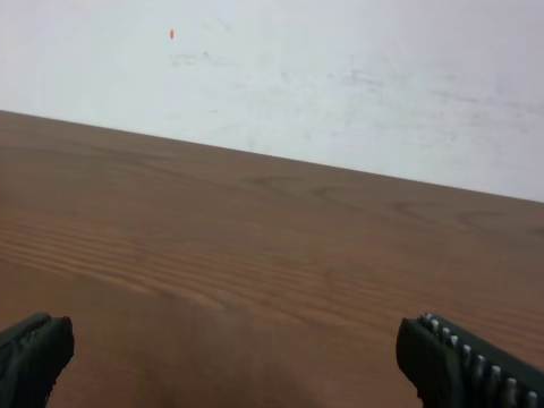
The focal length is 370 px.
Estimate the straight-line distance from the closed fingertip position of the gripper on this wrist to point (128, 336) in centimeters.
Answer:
22.1

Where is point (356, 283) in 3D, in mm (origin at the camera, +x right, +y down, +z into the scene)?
(84, 81, 381)

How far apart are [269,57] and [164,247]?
0.333 metres

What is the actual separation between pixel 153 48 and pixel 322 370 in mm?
504

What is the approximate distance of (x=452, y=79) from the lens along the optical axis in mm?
553

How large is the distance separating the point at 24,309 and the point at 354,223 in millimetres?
370

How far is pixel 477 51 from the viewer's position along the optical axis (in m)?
0.533

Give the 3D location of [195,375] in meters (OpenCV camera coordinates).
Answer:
(-0.056, 0.124, 0.261)

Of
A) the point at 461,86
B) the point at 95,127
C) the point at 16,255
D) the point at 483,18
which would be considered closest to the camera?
the point at 16,255

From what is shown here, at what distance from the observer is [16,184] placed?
427mm

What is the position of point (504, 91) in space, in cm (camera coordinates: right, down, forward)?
(33.2, -16.2, 55.7)

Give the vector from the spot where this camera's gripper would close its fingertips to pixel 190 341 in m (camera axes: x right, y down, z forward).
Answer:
(-0.054, 0.075, 0.190)

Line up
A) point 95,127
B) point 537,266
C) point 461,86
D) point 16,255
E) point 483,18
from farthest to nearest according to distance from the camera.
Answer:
point 95,127 > point 461,86 > point 483,18 > point 537,266 > point 16,255

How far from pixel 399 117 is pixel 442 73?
8.1 cm

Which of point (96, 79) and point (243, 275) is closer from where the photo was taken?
point (243, 275)

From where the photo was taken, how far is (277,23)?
0.527m

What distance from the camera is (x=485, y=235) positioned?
1.678ft

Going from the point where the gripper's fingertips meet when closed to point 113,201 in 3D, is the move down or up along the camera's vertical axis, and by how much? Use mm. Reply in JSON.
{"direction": "up", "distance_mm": 37}

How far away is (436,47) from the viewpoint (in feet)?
1.746

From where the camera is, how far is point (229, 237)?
0.412m

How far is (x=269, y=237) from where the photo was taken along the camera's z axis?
42.5 centimetres

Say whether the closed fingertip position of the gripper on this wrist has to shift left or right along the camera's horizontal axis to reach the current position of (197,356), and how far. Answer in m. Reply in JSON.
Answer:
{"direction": "left", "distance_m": 0.047}

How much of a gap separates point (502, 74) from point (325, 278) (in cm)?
40.9

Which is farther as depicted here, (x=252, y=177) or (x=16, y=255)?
(x=252, y=177)

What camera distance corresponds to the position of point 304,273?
1.248 ft

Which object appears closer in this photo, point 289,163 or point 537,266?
point 537,266

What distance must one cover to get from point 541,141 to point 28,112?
0.840 meters
